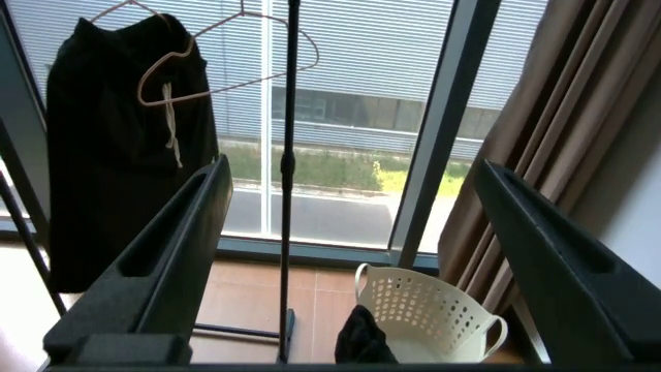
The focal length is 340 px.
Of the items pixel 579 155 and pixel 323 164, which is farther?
pixel 323 164

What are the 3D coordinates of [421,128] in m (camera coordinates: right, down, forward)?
(0.310, -0.206, 1.147)

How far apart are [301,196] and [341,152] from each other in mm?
248

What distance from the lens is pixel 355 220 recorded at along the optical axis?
1.381 metres

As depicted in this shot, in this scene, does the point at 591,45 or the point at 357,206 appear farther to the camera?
the point at 357,206

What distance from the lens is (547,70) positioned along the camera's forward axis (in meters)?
0.837

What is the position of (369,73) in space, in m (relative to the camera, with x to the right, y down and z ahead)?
(0.121, -0.365, 1.064)

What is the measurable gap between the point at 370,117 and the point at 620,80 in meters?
0.661

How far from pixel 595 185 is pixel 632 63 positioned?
0.304 meters

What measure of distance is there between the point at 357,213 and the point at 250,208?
0.434m

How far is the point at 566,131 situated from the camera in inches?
35.81

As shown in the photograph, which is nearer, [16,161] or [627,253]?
[627,253]

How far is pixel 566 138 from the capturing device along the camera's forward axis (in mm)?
913

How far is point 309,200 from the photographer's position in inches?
52.36

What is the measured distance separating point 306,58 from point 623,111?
837mm

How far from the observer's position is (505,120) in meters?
0.938

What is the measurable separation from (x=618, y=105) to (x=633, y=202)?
0.773 ft

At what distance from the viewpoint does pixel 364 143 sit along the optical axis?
1.216 m

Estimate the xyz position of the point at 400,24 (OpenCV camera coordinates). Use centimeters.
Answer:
(20.3, -48.6, 98.4)

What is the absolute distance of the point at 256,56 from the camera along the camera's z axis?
3.288 ft

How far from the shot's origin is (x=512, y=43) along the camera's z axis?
969mm
